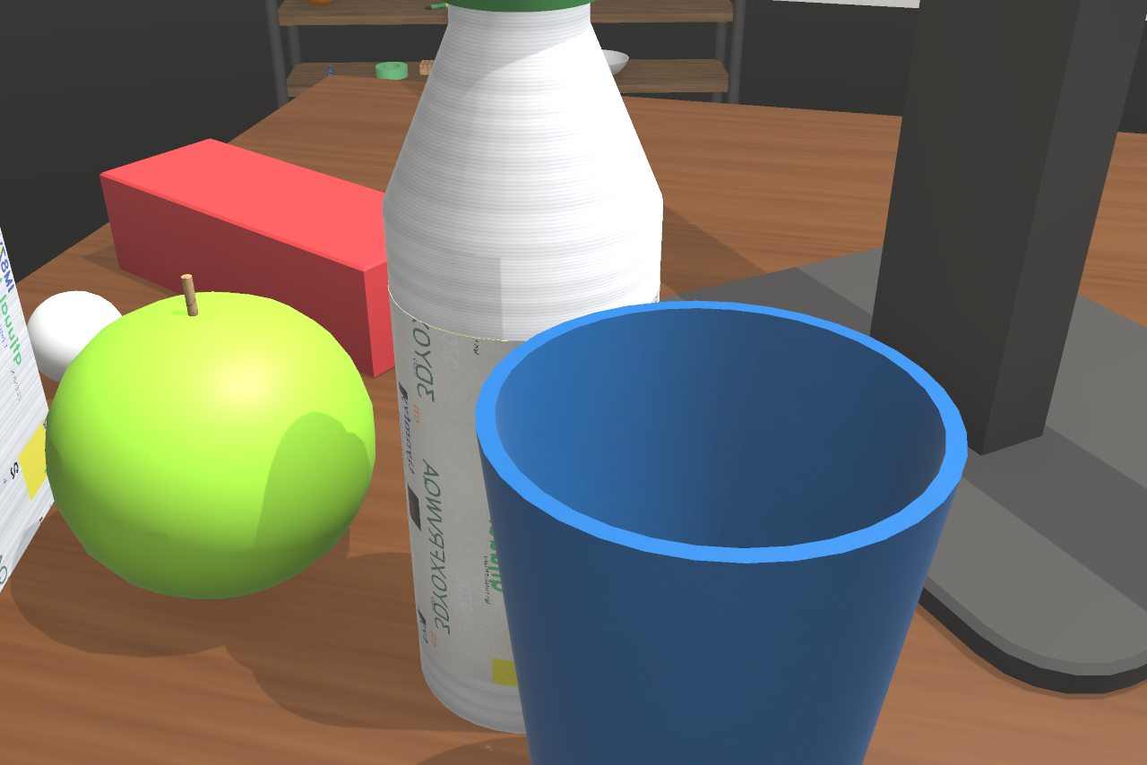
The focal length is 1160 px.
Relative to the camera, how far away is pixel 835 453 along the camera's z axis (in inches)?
8.10

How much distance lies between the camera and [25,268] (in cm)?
244.8

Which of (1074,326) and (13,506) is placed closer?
(13,506)

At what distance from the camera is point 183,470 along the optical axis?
0.264 meters

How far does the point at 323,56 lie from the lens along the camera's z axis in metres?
3.896

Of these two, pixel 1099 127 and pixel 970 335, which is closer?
pixel 1099 127

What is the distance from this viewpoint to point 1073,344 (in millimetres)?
411

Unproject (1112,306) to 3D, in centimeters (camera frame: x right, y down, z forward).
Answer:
(21.3, -3.0, 45.8)

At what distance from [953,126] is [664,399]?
165mm

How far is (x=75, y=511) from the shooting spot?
0.903ft

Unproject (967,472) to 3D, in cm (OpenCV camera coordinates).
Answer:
(11.6, 2.7, 34.2)

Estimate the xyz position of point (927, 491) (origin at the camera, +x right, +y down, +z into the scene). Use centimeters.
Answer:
(4.8, 1.5, 15.9)

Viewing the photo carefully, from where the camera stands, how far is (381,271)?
0.393 meters

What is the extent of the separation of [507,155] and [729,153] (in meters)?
0.425

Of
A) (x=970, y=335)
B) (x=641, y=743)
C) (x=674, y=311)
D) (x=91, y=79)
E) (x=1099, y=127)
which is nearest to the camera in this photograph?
(x=641, y=743)

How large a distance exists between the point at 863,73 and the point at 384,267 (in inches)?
142.97

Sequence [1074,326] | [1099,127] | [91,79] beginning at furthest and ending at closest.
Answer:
[91,79], [1074,326], [1099,127]

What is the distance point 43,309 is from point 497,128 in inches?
9.66

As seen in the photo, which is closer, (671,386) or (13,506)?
(671,386)

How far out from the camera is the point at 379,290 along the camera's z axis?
395mm

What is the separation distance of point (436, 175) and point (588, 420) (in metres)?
0.052

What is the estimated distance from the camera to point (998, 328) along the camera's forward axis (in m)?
0.331

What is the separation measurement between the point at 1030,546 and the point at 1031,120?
0.113 meters
